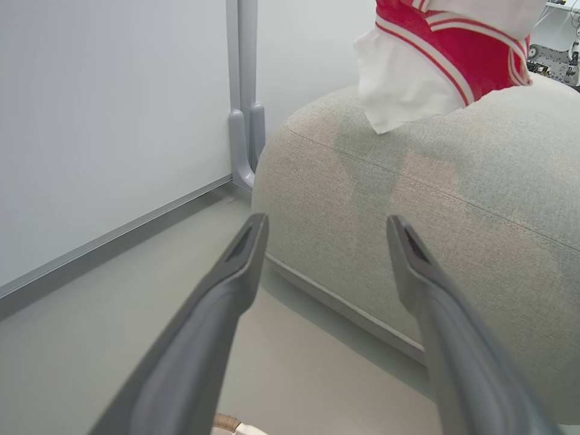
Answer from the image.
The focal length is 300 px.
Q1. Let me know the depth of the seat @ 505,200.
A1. 11 in

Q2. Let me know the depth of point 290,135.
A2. 16 in

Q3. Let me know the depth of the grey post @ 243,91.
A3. 26 in

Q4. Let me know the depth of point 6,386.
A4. 17 in

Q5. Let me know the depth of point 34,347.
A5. 18 in

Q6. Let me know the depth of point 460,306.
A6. 3 in

